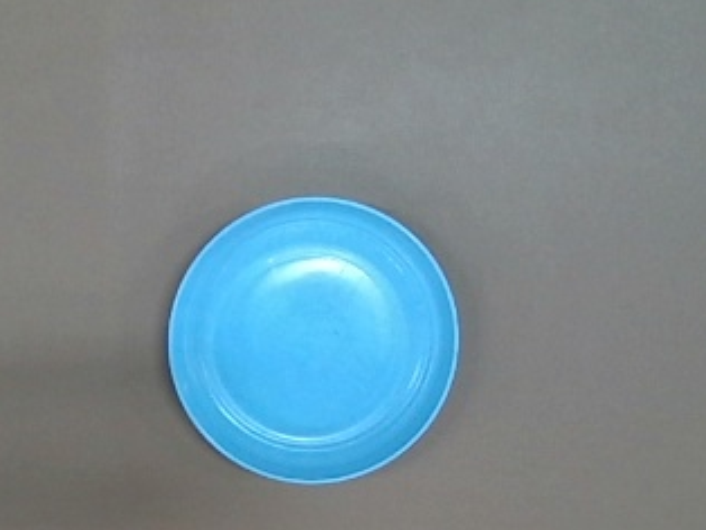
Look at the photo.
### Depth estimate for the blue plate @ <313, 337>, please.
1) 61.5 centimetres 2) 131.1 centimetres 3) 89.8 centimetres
1

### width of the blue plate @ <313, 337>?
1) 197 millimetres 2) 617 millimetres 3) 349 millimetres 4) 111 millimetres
1

